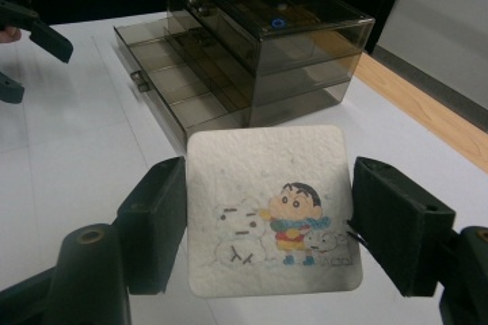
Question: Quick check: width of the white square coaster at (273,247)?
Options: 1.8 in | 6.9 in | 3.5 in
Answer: 1.8 in

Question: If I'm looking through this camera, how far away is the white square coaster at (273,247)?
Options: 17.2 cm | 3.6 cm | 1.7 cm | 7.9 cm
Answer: 7.9 cm

